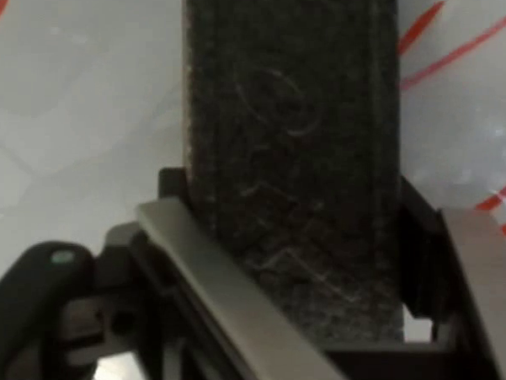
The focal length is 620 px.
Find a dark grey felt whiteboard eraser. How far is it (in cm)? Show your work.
Location: (290, 4)
Edge pixels: (185, 145), (398, 143)
Size in pixels = √((398 - 185)² + (145 - 143)²) = 213 px
Actual size ≈ 4.8 cm
Depth = focal length × actual size / size in pixels = 620 × 4.8 / 213 = 14.0 cm
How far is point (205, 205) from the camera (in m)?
0.139
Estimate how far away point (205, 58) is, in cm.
13.8
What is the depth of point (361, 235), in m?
0.138
